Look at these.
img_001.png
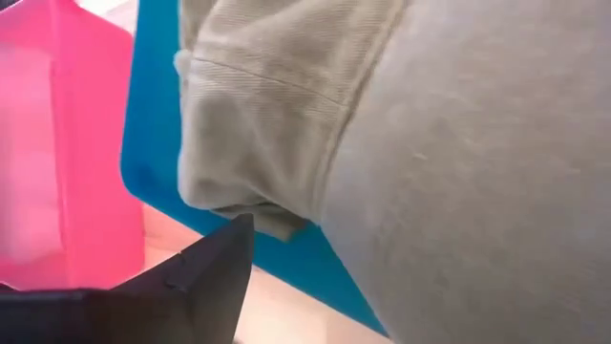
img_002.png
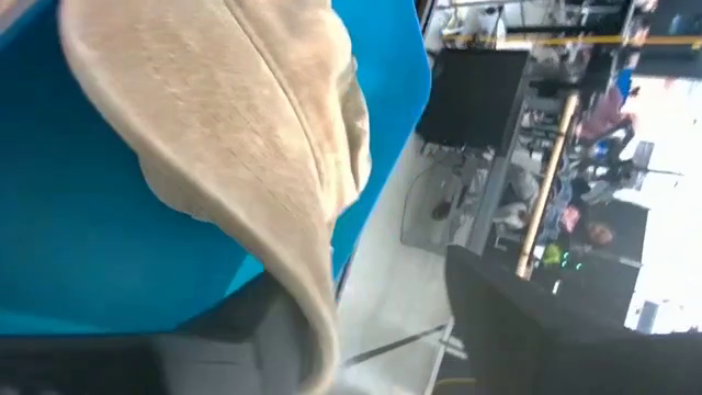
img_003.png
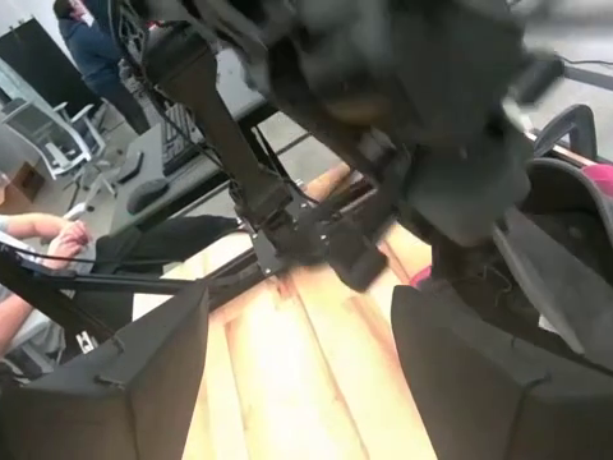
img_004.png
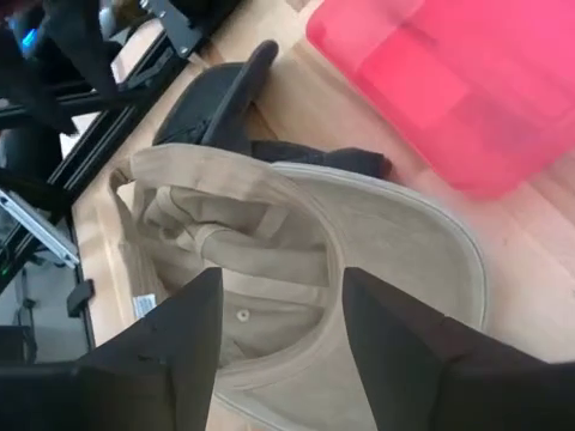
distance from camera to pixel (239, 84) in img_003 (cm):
102.8
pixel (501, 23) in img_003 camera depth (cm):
16.4
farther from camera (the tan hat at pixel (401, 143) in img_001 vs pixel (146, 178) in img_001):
pixel (146, 178) in img_001
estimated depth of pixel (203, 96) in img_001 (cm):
11.8
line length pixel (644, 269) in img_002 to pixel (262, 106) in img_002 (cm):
348.5
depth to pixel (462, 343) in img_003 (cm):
7.7
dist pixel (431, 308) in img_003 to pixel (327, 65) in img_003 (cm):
11.5
